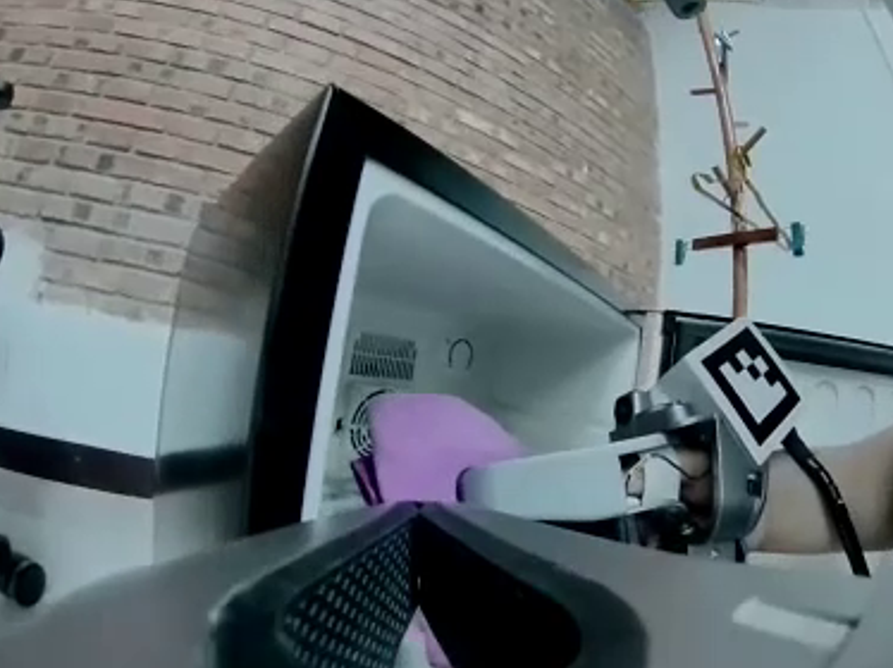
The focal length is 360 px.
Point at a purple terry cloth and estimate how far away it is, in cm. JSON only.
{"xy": [426, 440], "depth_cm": 18.4}
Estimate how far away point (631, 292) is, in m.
1.279
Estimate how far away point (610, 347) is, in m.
0.386
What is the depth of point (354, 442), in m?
0.376
